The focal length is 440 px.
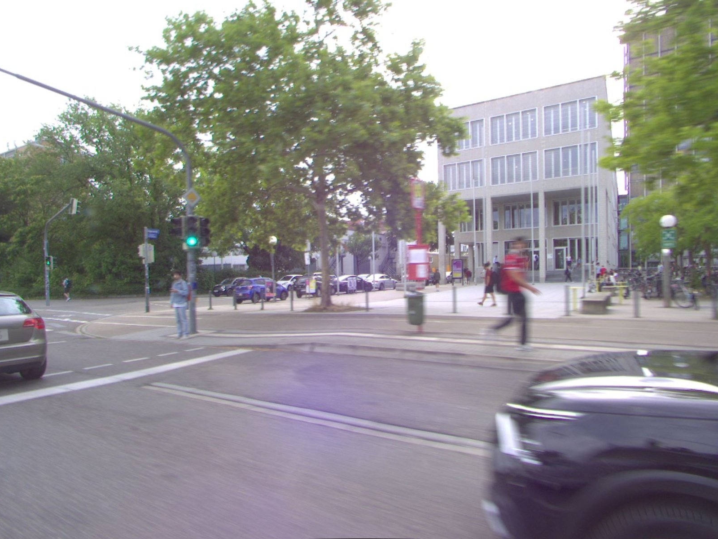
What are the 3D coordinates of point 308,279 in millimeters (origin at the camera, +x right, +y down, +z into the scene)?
(-3343, 645, 29280)

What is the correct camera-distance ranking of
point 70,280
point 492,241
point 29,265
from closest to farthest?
point 70,280 < point 29,265 < point 492,241

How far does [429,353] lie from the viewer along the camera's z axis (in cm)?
761

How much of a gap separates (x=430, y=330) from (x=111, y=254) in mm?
34012

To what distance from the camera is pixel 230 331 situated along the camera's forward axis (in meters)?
12.5

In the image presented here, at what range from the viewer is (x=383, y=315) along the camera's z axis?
43.6 feet

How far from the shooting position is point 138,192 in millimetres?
32972

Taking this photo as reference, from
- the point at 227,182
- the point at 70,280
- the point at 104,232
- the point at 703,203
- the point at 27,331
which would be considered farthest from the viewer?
the point at 104,232

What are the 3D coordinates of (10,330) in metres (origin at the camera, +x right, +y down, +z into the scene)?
(-4.94, 0.83, 6.27)

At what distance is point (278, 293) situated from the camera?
28.0m

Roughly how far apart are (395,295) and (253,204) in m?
15.2

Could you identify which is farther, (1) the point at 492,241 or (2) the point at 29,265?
(1) the point at 492,241

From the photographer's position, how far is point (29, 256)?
1399 inches

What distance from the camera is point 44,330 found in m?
6.66

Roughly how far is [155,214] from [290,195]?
2309 centimetres

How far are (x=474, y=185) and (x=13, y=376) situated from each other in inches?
1619

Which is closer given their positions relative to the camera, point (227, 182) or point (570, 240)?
point (227, 182)

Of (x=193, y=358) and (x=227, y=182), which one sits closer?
(x=193, y=358)

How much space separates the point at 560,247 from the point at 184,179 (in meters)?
44.2

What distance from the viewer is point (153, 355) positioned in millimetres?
9351

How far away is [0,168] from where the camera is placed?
42.6 metres

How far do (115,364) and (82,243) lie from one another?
35817mm

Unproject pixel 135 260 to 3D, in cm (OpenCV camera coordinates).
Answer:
(-1808, -72, 3583)
